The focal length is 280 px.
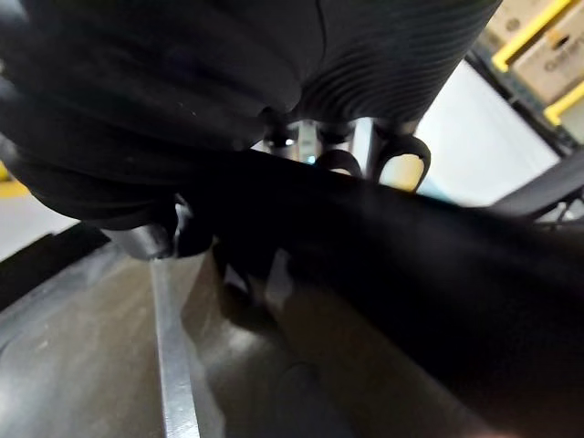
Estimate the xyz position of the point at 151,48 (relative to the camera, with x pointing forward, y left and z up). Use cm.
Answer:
(4.6, 2.2, 3.0)

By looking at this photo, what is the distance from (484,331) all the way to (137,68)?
88 millimetres

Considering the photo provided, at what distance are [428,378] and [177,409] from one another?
0.261ft

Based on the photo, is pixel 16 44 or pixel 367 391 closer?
pixel 16 44

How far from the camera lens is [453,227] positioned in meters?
0.070

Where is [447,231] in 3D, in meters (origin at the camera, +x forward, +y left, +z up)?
(0.070, -0.041, 0.000)

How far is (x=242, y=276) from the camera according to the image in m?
0.093

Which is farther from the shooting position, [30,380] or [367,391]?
[30,380]

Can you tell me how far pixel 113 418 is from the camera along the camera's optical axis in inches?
3.31

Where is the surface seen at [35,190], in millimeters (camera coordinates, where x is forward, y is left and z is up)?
(67, 61, 10)

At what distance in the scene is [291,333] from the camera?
0.081 metres

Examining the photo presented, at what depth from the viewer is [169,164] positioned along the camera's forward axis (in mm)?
67

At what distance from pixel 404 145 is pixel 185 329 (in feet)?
0.330

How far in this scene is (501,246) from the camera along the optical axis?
65mm

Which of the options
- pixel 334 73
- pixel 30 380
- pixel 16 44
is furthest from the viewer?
pixel 30 380

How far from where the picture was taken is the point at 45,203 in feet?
0.240

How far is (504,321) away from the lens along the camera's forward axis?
0.198ft

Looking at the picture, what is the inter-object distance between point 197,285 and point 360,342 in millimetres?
62

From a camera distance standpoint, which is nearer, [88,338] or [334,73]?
[334,73]

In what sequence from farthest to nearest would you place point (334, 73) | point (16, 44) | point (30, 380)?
point (30, 380) → point (334, 73) → point (16, 44)

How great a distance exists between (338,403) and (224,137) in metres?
0.071

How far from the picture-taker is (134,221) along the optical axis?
0.273 ft

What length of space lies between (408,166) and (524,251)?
0.136 ft
